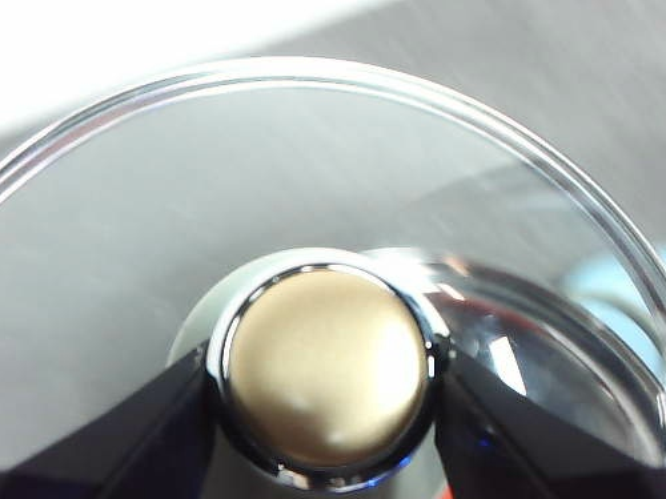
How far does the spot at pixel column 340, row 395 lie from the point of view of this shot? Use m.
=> 0.100 meters.
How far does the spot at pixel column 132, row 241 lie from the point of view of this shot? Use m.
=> 0.575 meters.
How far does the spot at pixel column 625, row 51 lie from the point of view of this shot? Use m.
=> 0.728 meters.
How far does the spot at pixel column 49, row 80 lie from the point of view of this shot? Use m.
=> 0.665 meters.
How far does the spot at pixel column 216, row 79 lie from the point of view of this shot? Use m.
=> 0.220 meters.
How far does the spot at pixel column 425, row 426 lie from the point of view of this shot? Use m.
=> 0.103 meters.
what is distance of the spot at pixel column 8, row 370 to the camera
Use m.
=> 0.486 meters.
